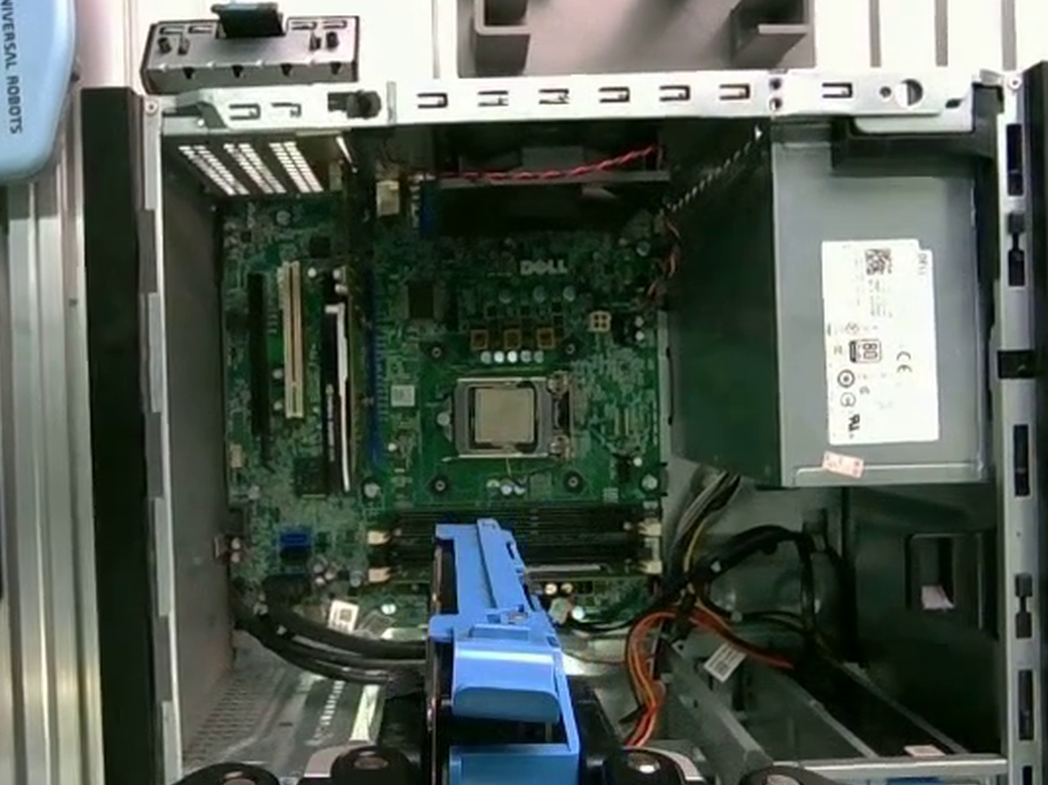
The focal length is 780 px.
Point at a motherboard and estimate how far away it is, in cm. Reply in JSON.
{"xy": [430, 373], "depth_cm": 43.4}
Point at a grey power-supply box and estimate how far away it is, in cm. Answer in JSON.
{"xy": [831, 313], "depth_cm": 29.5}
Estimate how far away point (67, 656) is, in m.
0.454
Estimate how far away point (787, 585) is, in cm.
44.3
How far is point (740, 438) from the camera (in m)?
0.336
